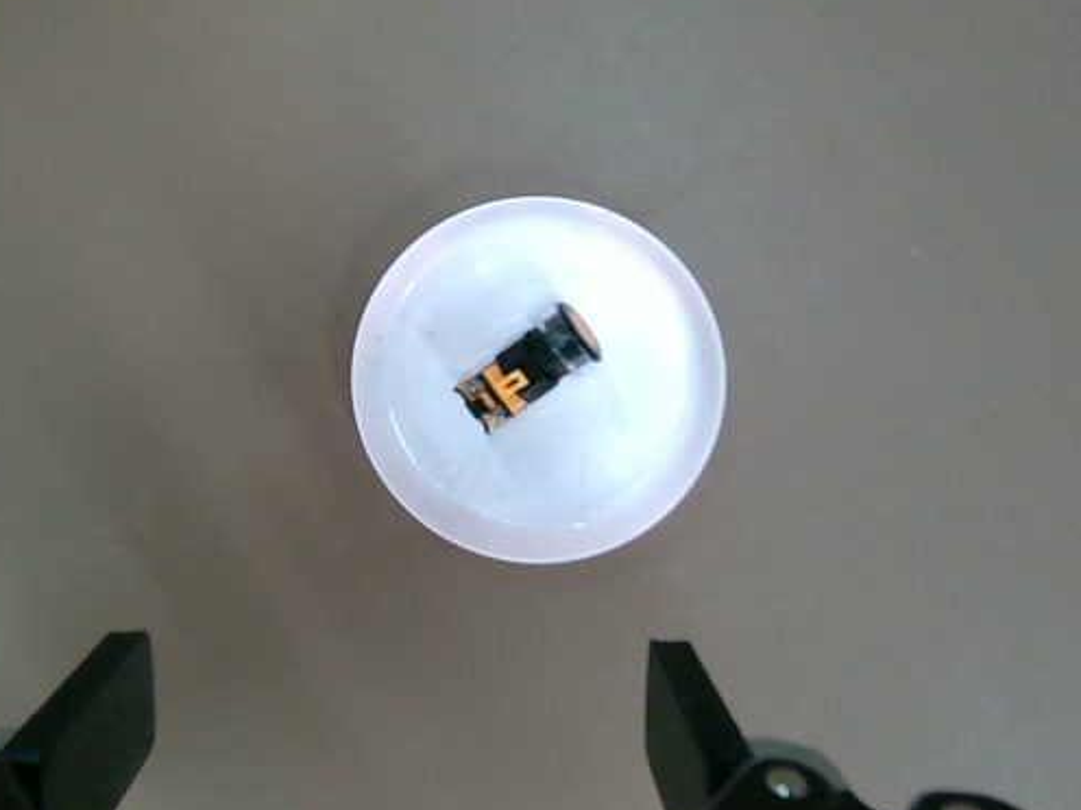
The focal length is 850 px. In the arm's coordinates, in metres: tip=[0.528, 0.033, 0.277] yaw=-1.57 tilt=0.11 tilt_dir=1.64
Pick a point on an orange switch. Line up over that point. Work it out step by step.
Orange switch: pixel (528, 373)
Where the gripper would land: (489, 413)
Offset right in the picture: about 0.019 m
Offset up in the picture: about 0.020 m
Picture right, in the arm's axes = (cos(yaw), sin(yaw)) = (cos(-1.57), sin(-1.57)) = (0.001, -1.000)
Picture up, in the arm's axes = (-sin(yaw), cos(yaw)) = (1.000, 0.001)
Move = offset right * picture right + offset up * picture up = 0.019 * (0.001, -1.000) + 0.020 * (1.000, 0.001) = (0.020, -0.019) m
Target = tip + move = (0.528, 0.033) + (0.020, -0.019) = (0.548, 0.014) m
Distance to move = sqrt(0.020^2 + (-0.019)^2) = 0.028 m
Already lined up (within 0.02 m)? 0.028 >= 0.02, so no
